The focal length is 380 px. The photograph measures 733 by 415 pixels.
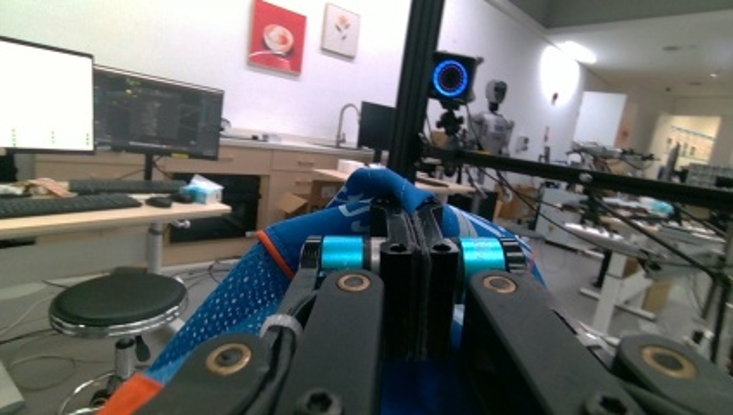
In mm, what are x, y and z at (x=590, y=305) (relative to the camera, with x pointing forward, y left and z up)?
(2701, -1619, -709)

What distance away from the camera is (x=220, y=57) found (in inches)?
113.06

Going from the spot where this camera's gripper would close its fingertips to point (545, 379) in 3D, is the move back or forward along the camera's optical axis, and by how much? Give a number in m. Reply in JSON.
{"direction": "back", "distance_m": 0.063}

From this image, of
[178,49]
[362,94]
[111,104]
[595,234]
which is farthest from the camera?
[362,94]

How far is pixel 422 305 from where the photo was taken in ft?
0.290

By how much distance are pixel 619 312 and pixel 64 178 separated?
359.2 cm

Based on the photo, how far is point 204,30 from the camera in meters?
2.761

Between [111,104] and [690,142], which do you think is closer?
[111,104]

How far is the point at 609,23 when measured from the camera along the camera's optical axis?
5473mm

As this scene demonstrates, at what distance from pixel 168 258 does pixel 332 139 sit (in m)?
1.861

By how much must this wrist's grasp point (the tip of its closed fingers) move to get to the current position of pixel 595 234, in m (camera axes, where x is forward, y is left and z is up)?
(1.038, -0.696, -0.076)

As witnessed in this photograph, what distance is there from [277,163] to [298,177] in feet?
0.655

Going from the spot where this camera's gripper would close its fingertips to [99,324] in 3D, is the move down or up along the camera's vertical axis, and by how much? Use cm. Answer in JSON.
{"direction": "down", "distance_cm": 27.7}

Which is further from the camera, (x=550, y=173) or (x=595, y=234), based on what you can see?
(x=595, y=234)

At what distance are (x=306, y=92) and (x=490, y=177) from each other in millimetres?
1909

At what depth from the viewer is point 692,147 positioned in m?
5.018

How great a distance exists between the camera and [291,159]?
277.6 centimetres

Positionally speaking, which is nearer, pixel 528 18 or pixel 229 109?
pixel 229 109

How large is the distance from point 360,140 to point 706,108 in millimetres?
5091

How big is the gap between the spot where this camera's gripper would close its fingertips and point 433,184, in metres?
2.491

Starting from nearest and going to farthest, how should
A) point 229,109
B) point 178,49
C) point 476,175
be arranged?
point 178,49
point 229,109
point 476,175

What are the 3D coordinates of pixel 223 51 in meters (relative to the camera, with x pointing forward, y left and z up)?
(2.874, 1.100, 1.202)

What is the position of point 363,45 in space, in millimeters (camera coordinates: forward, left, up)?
(3667, 29, 1581)

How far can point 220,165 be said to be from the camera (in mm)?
2459

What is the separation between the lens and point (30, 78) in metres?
1.218

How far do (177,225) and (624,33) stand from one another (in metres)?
6.415

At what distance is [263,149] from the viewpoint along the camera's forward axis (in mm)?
2625
